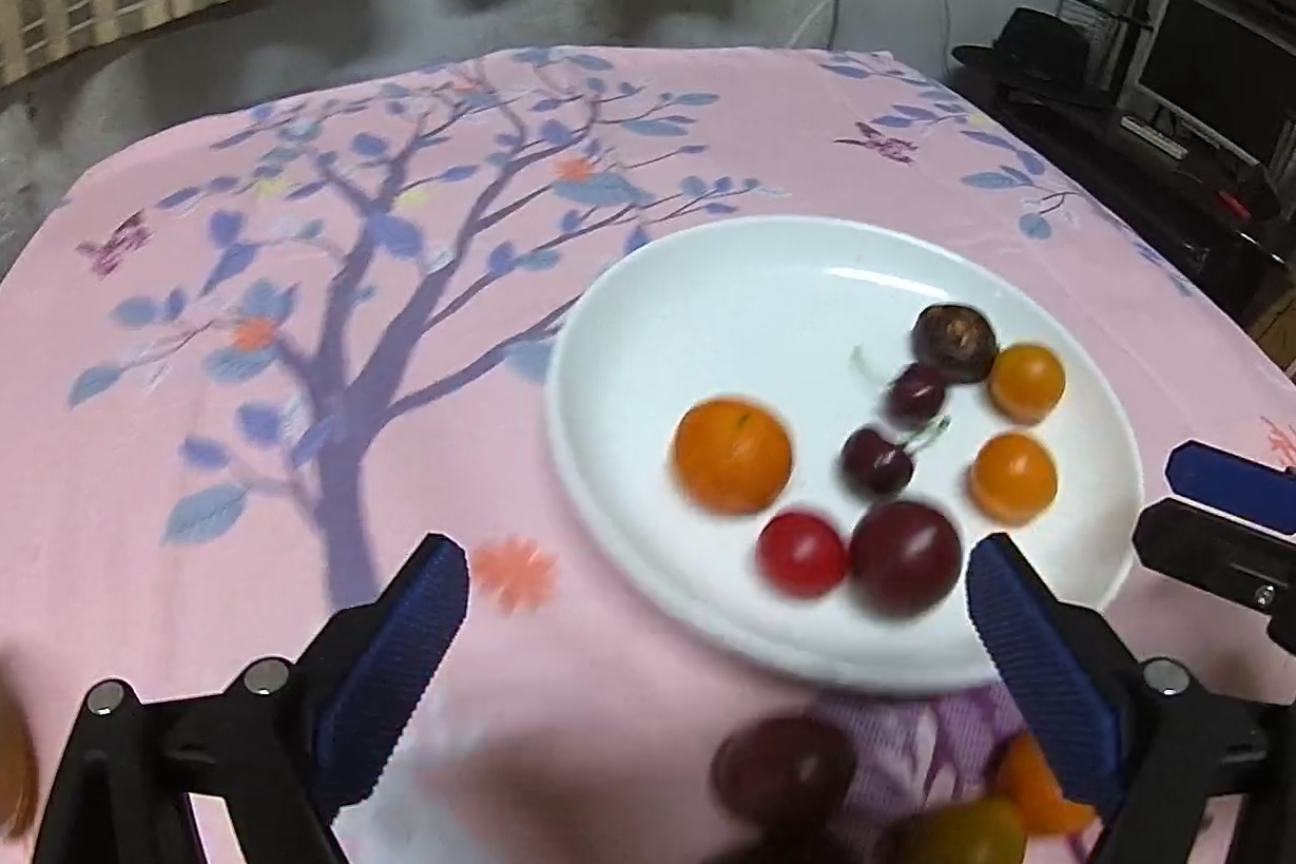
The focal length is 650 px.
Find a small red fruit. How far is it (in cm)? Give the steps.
Pixel: (801, 550)
Endpoints: (771, 586), (832, 525)
Size in pixels = sqrt((832 - 771)^2 + (586 - 525)^2) = 86 px
Real size ≈ 2.8 cm
Distance from the camera = focal length * real size / size in pixels = 650 * 2.8 / 86 = 21.2 cm
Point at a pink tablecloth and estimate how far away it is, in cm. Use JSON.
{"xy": [303, 347], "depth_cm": 27.3}
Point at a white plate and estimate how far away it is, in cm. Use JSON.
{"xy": [810, 273], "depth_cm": 34.2}
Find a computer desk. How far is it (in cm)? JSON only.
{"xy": [1151, 178], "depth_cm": 87.0}
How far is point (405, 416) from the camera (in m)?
0.25
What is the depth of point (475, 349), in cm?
29.1
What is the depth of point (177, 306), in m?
0.28
